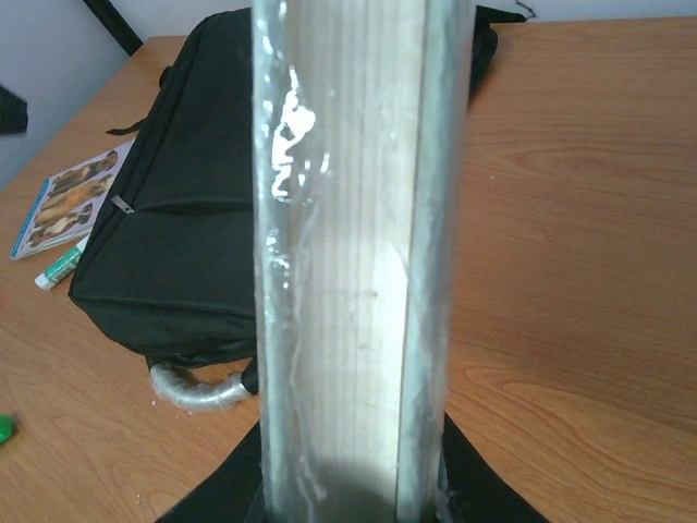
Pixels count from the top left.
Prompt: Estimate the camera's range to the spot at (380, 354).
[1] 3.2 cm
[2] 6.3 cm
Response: [2]

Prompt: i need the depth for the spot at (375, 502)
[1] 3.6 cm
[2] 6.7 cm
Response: [2]

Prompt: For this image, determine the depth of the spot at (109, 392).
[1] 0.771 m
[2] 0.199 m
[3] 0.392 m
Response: [3]

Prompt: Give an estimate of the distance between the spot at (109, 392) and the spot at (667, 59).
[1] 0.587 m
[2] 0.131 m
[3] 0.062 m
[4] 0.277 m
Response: [1]

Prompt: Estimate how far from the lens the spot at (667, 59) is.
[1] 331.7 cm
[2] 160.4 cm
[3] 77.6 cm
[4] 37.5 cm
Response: [4]

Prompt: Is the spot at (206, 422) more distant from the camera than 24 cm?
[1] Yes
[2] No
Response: [1]

